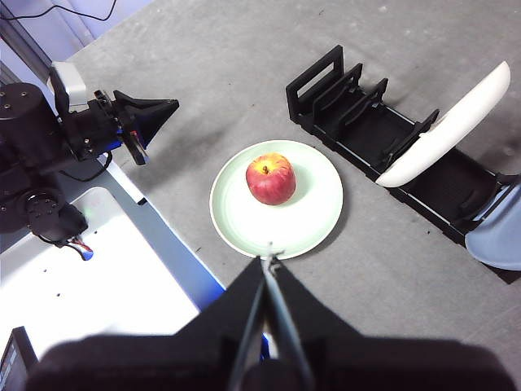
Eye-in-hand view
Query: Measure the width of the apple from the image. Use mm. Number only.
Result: 68
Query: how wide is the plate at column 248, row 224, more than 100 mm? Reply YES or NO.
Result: YES
